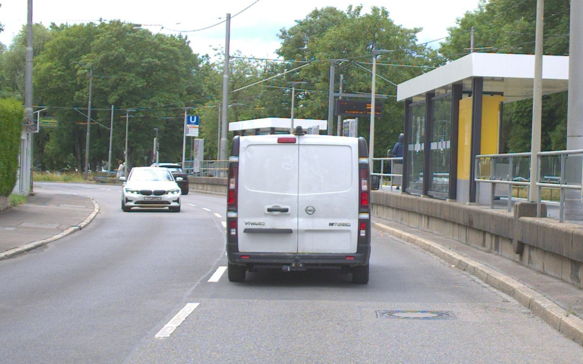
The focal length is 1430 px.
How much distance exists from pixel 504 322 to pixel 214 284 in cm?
492

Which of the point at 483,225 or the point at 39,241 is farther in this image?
the point at 39,241

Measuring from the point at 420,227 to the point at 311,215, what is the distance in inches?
637

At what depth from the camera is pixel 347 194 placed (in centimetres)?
1753

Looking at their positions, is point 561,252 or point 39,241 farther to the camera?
point 39,241

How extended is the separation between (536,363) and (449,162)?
64.6 ft

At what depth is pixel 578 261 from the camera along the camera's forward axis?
1693 centimetres

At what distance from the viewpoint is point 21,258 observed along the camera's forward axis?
23285mm

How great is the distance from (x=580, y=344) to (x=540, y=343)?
353 mm

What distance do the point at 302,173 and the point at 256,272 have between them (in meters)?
1.64

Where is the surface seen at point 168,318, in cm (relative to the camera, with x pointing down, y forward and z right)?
(134, 1417, -122)

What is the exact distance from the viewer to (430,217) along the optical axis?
32.6m

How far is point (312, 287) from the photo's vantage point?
1827cm

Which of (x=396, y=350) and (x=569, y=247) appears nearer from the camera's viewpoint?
(x=396, y=350)

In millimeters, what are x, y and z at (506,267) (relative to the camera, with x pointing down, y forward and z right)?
(1193, 20025, 3012)

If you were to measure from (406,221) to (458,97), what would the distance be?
6.64 meters

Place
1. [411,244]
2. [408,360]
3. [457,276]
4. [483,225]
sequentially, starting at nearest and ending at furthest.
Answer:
1. [408,360]
2. [457,276]
3. [483,225]
4. [411,244]

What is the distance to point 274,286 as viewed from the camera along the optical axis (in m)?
18.3

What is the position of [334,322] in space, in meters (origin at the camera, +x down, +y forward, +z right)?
(1.37, 14.04, 0.42)

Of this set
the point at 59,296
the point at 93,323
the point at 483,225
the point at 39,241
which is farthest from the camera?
the point at 39,241

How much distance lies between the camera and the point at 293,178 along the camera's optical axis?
17547 millimetres

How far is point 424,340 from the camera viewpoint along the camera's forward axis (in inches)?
493

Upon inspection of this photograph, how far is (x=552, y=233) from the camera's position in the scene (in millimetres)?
18119
